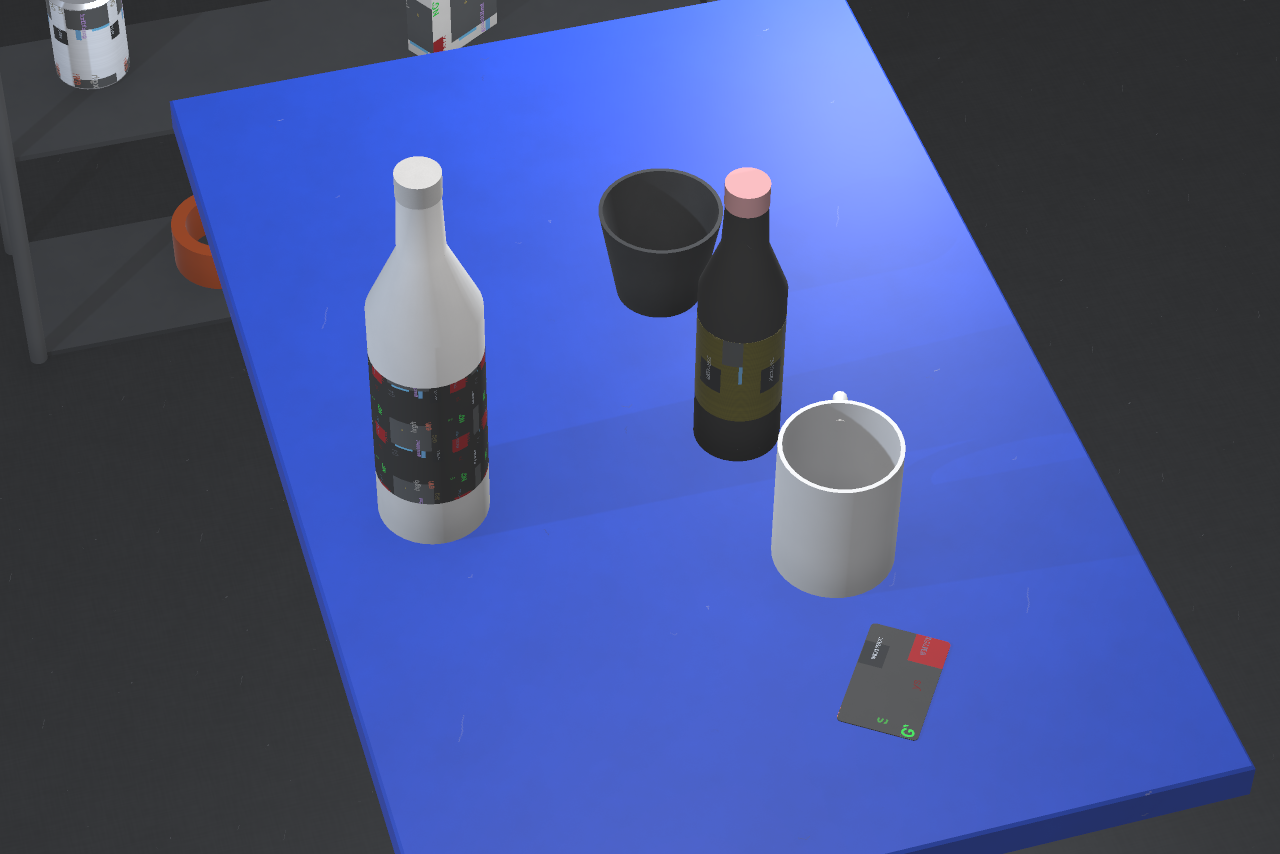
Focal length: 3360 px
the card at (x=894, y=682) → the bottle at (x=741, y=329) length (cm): 25
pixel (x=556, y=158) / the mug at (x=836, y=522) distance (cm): 48
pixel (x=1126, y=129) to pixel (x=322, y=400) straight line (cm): 164
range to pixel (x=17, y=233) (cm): 335
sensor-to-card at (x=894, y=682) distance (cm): 217
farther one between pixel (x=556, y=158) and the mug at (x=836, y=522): pixel (x=556, y=158)
